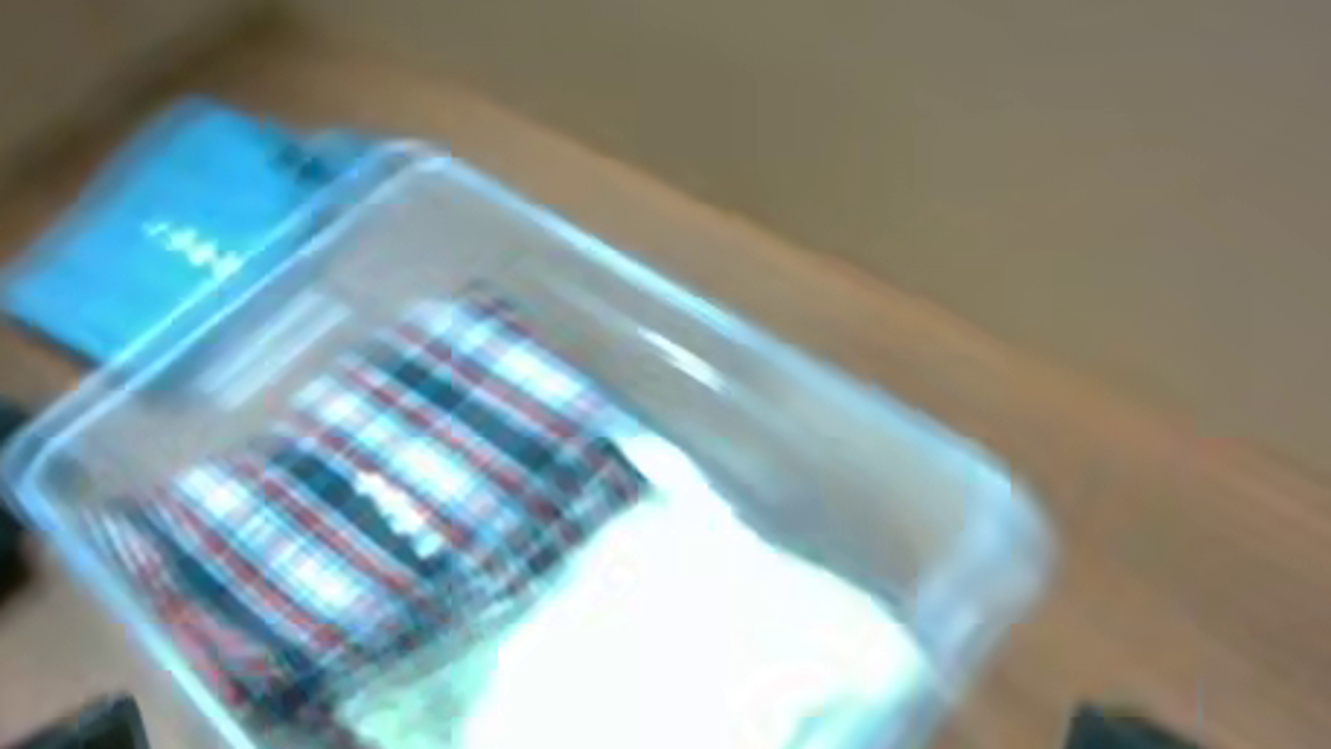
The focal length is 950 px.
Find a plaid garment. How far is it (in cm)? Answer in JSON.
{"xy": [318, 552], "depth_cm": 43.1}
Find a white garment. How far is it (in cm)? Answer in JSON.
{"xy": [621, 741], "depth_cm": 42.2}
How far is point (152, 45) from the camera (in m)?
0.861
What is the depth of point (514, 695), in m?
0.440
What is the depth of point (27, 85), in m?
0.795
